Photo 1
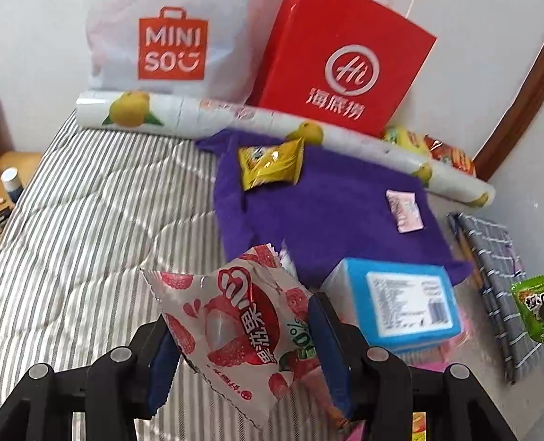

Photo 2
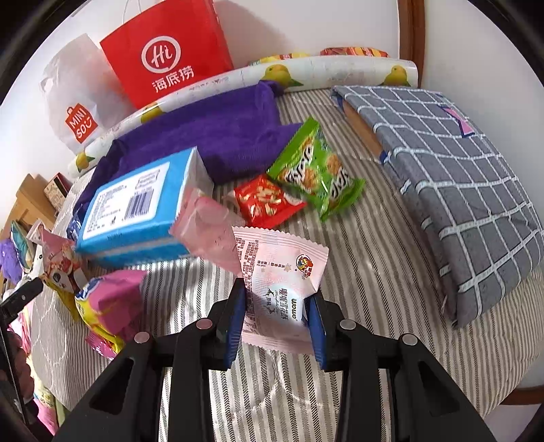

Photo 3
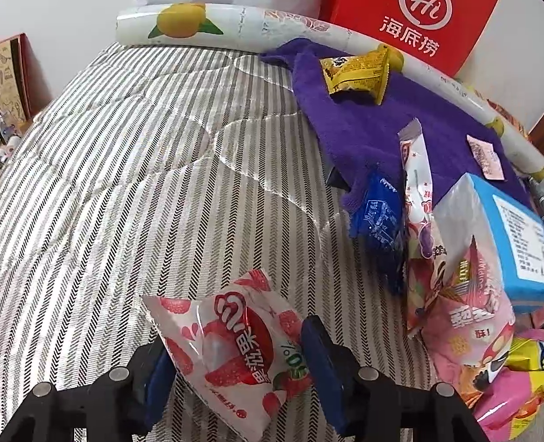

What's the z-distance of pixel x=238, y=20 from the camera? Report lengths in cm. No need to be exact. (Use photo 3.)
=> 25 centimeters.
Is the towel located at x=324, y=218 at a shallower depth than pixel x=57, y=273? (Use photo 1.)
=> No.
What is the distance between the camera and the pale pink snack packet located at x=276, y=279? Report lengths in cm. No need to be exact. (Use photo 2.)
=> 10 centimeters.
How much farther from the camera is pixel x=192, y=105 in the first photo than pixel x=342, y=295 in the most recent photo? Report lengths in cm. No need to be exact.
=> 20 centimeters.
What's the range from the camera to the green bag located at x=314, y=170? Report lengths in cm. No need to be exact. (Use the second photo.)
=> 15 centimeters.
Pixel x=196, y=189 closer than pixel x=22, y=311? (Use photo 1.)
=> No.
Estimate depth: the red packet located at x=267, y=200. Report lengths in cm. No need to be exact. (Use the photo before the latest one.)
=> 17 centimeters.
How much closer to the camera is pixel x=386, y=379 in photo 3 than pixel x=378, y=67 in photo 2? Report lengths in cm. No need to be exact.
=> 20 centimeters.
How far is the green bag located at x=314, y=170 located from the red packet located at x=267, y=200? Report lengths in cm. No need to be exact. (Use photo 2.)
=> 5 centimeters.
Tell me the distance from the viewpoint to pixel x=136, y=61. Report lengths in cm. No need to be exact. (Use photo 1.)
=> 30 centimeters.
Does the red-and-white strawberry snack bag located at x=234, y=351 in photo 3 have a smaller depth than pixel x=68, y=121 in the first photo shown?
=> Yes.
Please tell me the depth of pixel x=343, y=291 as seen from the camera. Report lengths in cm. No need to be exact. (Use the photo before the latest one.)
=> 15 centimeters.
